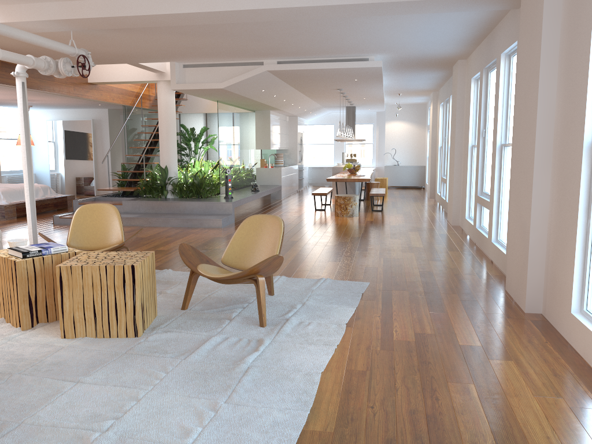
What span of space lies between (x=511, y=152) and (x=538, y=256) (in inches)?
72.7

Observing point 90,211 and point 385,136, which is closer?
point 90,211

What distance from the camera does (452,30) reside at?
20.3 feet

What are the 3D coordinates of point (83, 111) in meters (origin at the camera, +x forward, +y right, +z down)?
(13.41, -5.56, -2.89)

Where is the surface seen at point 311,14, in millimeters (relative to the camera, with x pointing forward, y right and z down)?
(5114, 153, -2073)

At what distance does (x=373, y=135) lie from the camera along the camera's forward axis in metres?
17.8

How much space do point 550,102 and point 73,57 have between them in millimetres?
6907

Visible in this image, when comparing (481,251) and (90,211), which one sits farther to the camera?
(481,251)

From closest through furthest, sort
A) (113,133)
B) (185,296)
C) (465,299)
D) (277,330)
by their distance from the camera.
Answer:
(277,330), (185,296), (465,299), (113,133)

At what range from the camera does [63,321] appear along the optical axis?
353cm

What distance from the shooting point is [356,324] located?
3826 millimetres

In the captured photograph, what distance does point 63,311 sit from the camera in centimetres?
352

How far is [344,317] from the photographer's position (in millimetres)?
3970

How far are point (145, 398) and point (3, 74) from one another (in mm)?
6903

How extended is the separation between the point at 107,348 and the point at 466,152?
6.44 meters

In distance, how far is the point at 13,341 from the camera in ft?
11.4

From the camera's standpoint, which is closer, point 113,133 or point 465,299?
point 465,299

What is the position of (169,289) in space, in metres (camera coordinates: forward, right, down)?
(4.71, -1.17, 0.62)

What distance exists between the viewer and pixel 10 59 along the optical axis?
528 cm

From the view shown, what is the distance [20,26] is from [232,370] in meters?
4.72

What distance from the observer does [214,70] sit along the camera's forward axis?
8.38 metres

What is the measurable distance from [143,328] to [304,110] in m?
11.8

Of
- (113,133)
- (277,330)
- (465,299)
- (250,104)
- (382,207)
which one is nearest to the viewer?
(277,330)
